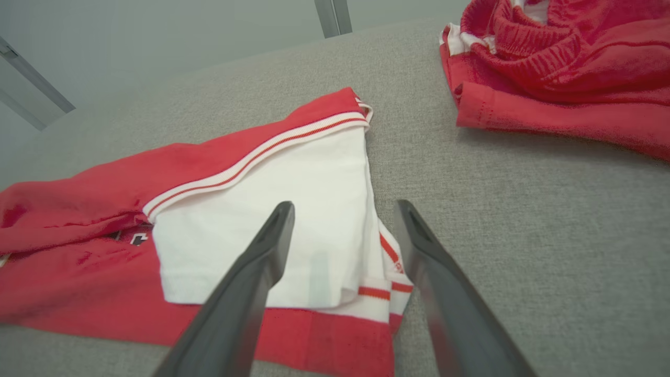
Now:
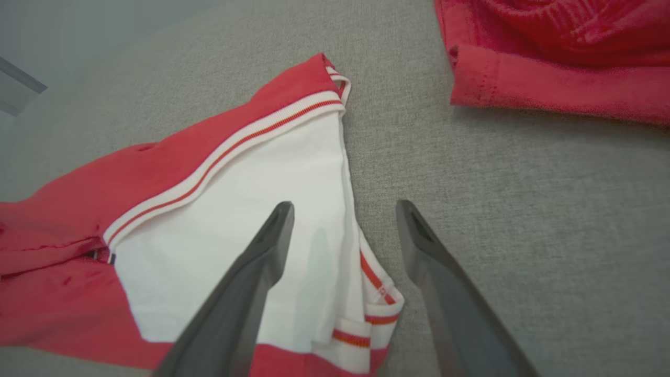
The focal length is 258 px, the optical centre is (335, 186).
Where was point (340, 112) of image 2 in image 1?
[365, 127]
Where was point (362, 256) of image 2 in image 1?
[381, 237]
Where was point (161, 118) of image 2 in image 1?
[201, 129]
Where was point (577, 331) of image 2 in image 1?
[572, 307]
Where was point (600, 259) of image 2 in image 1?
[586, 248]
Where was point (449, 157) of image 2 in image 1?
[455, 167]
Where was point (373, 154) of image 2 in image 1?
[390, 162]
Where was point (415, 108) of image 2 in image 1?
[426, 131]
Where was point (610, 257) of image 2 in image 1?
[594, 246]
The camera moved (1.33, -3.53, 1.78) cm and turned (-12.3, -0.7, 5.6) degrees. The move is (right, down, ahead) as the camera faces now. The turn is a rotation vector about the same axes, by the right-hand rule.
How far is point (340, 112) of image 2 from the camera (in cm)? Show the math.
Match in image 1: (365, 127)
Lens distortion: small
Corrected for the turn = (365, 127) rotated by (12.3, 0.7, -5.6) degrees = (361, 62)
Shift in y = 62 - 112 = -50 px
Pixels from centre = 62 - 186 = -124 px
Depth = (focal length × move down - pixels from centre × move ahead) / shift = (258 × (-3.53) - (-124) × 1.78) / (-50) = (-910.74 - (-220.72)) / (-50) = -690.02 / (-50) = 13.8 cm
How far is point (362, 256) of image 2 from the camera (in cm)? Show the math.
Match in image 1: (381, 237)
Lens distortion: small
Corrected for the turn = (381, 237) rotated by (12.3, 0.7, -5.6) degrees = (385, 176)
Shift in y = 176 - 256 = -80 px
Pixels from centre = 176 - 186 = -10 px
Depth = (focal length × move down - pixels from centre × move ahead) / shift = (258 × (-3.53) - (-10) × 1.78) / (-80) = (-910.74 - (-17.8)) / (-80) = -892.94 / (-80) = 11.2 cm
